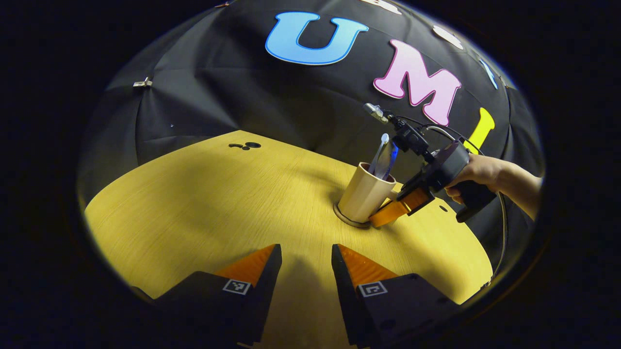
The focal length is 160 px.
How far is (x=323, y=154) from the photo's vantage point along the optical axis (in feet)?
2.082

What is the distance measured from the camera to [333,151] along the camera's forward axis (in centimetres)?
61.7

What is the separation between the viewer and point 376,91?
407 millimetres

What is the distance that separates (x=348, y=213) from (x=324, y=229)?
0.203ft

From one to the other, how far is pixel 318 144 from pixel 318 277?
53.6cm

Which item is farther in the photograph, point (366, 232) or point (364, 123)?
point (364, 123)

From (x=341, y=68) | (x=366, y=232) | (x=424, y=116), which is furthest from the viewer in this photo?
(x=424, y=116)

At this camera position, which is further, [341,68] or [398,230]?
[341,68]

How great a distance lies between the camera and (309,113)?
0.513 m

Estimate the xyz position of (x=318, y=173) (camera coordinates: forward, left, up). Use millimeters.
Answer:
(457, -23, 16)

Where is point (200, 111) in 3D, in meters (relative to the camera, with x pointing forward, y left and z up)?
(0.444, 0.433, 0.299)

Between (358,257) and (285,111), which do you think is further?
(285,111)

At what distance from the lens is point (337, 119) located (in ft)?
1.682

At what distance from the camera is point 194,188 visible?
223 mm

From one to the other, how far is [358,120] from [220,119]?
1.752ft

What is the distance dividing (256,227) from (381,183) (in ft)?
0.695

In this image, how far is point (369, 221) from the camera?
0.965 feet

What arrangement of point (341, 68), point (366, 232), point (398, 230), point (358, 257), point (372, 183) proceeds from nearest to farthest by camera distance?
point (358, 257) → point (372, 183) → point (366, 232) → point (398, 230) → point (341, 68)

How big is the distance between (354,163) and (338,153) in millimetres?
84

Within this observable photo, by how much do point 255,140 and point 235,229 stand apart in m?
0.438

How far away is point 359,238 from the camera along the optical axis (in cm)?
24.9

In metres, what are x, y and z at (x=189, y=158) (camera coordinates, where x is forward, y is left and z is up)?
(0.293, 0.294, 0.053)

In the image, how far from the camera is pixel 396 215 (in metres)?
0.238
